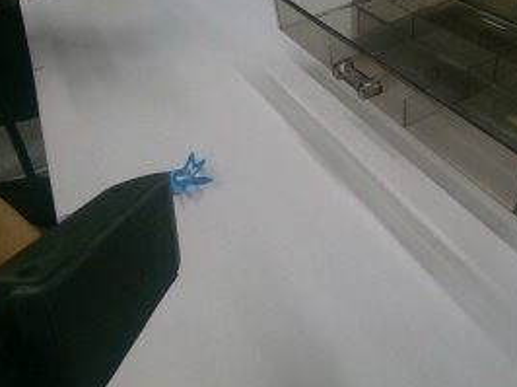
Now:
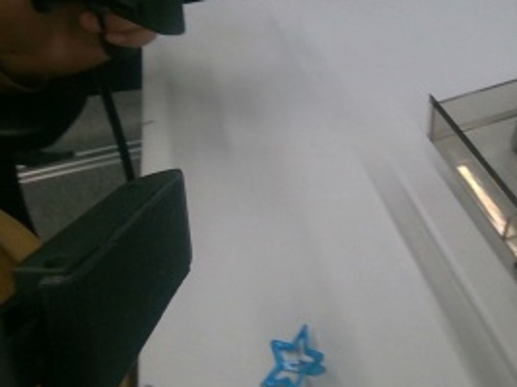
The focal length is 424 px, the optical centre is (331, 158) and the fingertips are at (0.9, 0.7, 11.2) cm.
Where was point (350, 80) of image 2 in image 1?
[224, 20]
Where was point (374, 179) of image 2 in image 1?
[245, 75]
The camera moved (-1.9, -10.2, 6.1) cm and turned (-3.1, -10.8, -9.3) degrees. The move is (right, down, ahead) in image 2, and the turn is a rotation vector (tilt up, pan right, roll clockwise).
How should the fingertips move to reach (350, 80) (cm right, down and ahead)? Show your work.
In image 1: (224, 20)
Lens distortion: small
With the camera's turn undone = (224, 20) rotated by (3.1, 10.8, 9.3) degrees = (330, -11)
Disparity in y = -11 - 80 = -91 px
Pixels from centre = -11 - 158 = -169 px
Depth = (focal length * move down - pixels from centre * move ahead) / disparity = (424 * (-10.2) - (-169) * 6.1) / (-91) = (-4324.8 - (-1030.9)) / (-91) = -3293.9 / (-91) = 36.2 cm
Right of the camera = (x - centre x) * depth / focal length = (350 - 331) * 36.2 / 424 = 1.6 cm
Down from the camera = (y - centre y) * depth / focal length = (80 - 158) * 36.2 / 424 = -6.7 cm
Offset = (right, down, depth) - fingertips = (1.6, -6.7, 36.2) - (0.9, 0.7, 11.2) = (0.7, -7.4, 25.0) cm
Between the fingers? no
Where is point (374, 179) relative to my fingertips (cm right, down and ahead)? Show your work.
In image 1: (245, 75)
Lens distortion: small
With the camera's turn undone = (245, 75) rotated by (3.1, 10.8, 9.3) degrees = (341, 46)
Disparity in y = 46 - 179 = -133 px
Pixels from centre = 46 - 158 = -112 px
Depth = (focal length * move down - pixels from centre * move ahead) / disparity = (424 * (-10.2) - (-112) * 6.1) / (-133) = (-4324.8 - (-683.2)) / (-133) = -3641.6 / (-133) = 27.4 cm
Right of the camera = (x - centre x) * depth / focal length = (374 - 331) * 27.4 / 424 = 2.8 cm
Down from the camera = (y - centre y) * depth / focal length = (179 - 158) * 27.4 / 424 = 1.4 cm
Offset = (right, down, depth) - fingertips = (2.8, 1.4, 27.4) - (0.9, 0.7, 11.2) = (1.9, 0.7, 16.2) cm
Between the fingers? no
